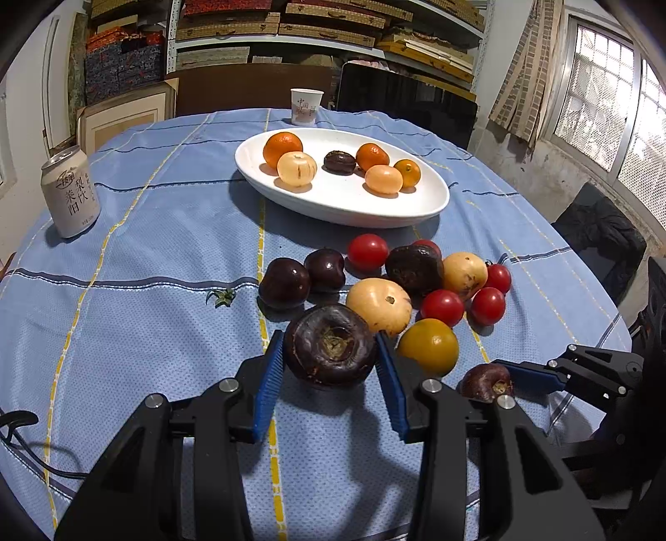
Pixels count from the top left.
Camera distance of point (x=394, y=469)?
10.0 centimetres

Camera distance of point (x=384, y=304)?
14.2 centimetres

Camera distance of point (x=528, y=143)?
101.5 centimetres

Camera distance of point (x=304, y=178)?
24.6 centimetres

Camera distance of point (x=279, y=248)?
20.4 centimetres

